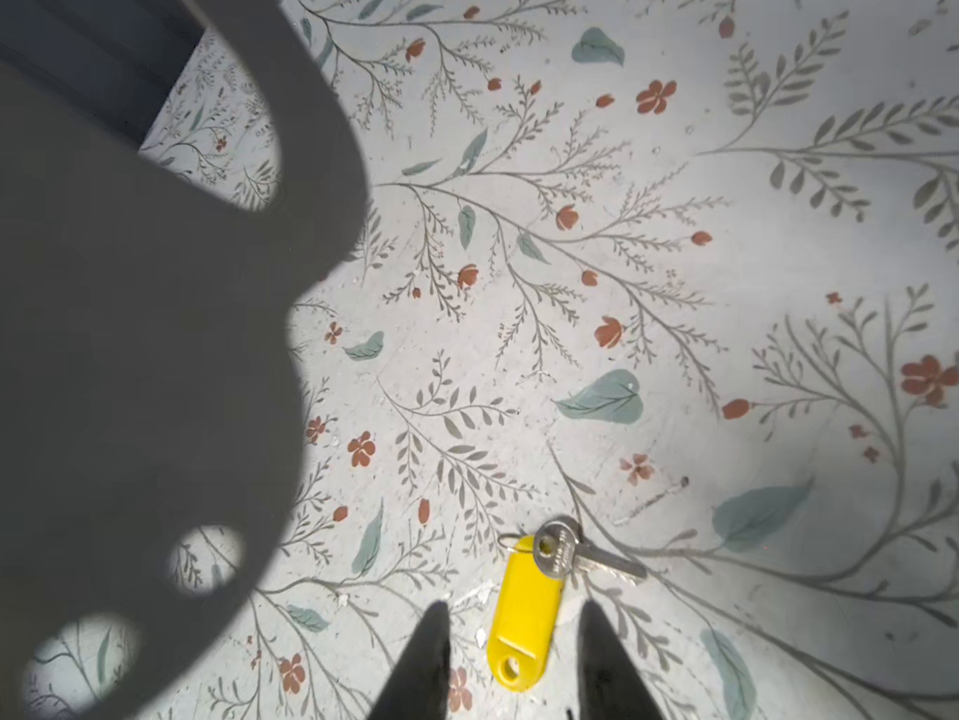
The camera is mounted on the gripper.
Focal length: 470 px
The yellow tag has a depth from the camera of 169 millimeters.
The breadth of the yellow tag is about 22 millimeters.
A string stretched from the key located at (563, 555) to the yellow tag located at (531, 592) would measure 18 millimeters.
